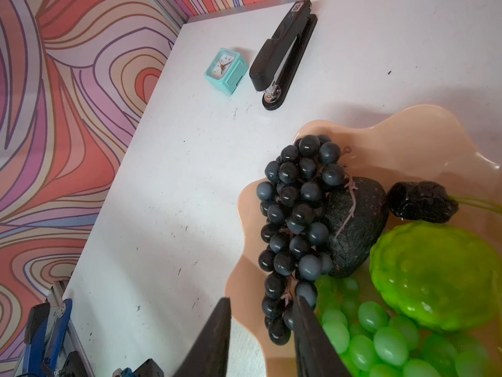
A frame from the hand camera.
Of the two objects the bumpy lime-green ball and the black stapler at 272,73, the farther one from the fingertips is the black stapler.
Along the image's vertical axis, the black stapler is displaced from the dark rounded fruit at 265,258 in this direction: up.
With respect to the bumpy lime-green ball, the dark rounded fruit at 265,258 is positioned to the left in the frame.
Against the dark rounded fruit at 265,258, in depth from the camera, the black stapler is farther.
